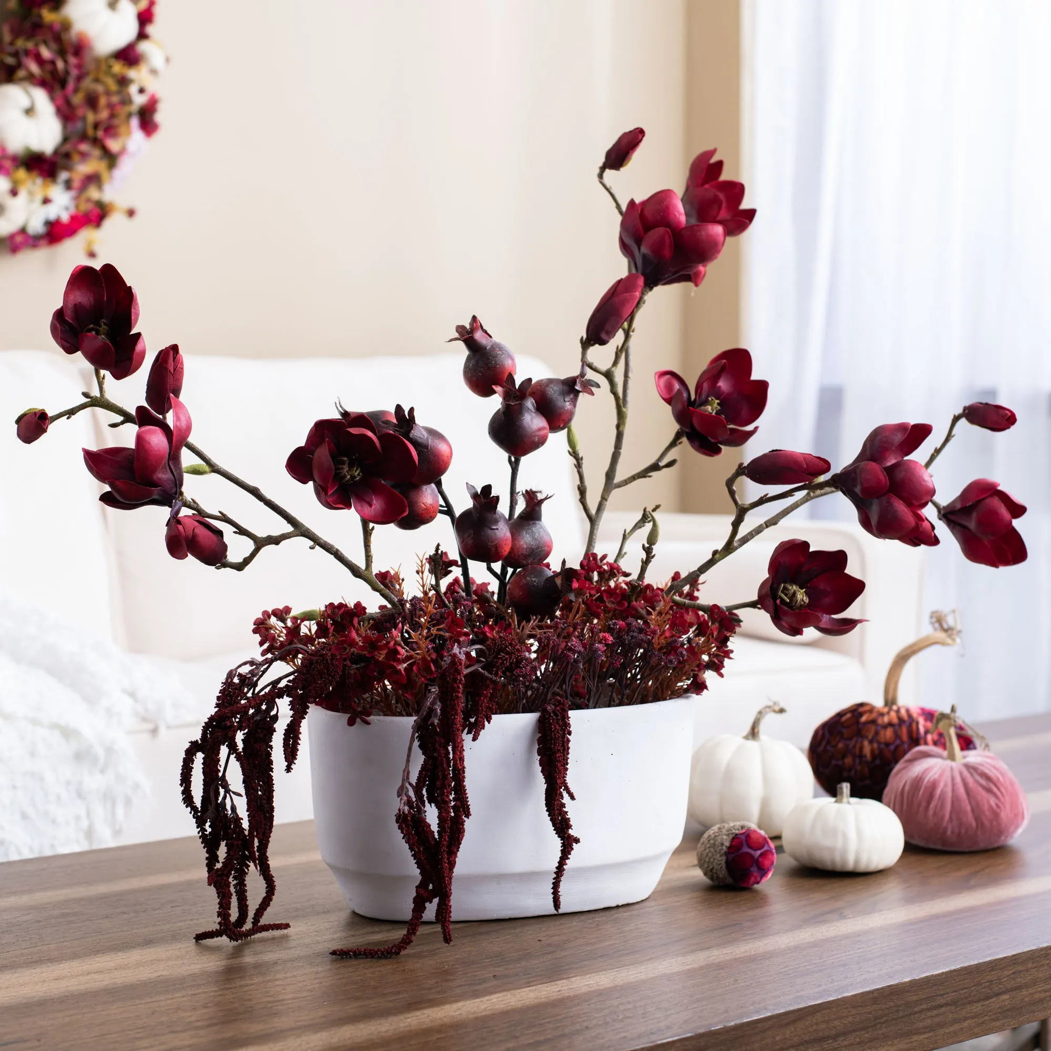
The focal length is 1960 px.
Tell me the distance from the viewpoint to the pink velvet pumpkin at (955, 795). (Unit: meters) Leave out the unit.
1.69
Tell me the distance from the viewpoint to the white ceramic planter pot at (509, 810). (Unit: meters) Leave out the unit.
1.46
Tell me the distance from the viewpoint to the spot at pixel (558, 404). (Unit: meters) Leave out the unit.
1.45
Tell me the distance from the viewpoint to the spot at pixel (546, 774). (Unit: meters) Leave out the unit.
1.43
